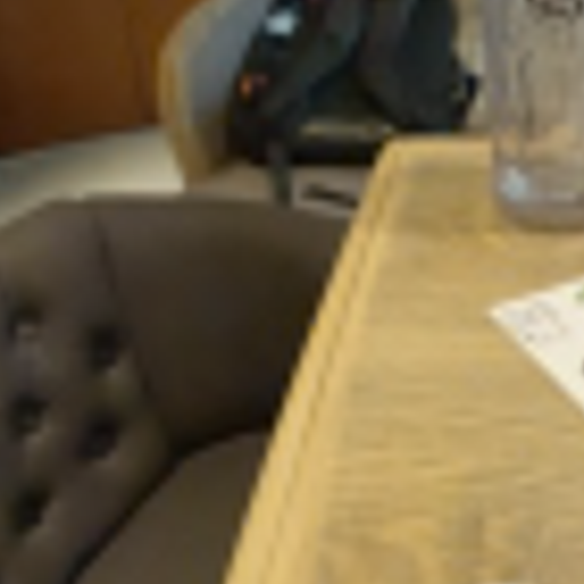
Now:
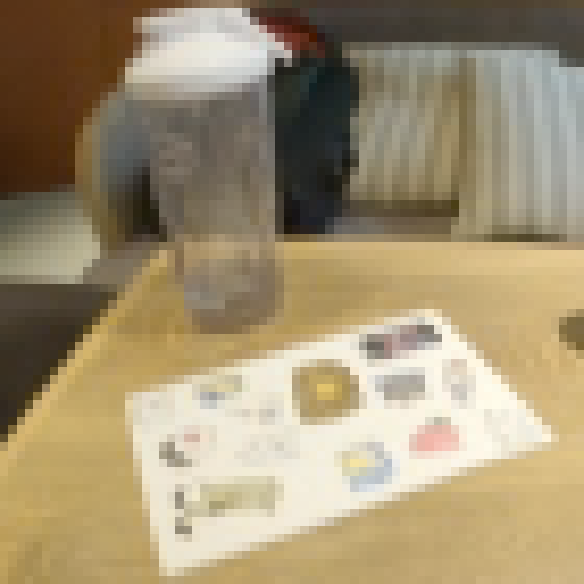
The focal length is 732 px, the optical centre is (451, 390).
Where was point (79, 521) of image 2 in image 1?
[523, 476]
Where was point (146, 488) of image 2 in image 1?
out of view
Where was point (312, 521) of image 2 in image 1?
out of view
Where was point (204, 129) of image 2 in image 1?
out of view
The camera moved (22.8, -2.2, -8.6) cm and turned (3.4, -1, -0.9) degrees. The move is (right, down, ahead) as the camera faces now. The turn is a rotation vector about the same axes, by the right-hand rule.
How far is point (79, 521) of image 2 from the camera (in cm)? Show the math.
In image 1: (523, 476)
Lens distortion: too large to triangulate
Depth ≈ 34.8 cm
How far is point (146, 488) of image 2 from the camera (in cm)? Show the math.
In image 1: out of view, so can't triangulate
Depth ≈ 36.9 cm
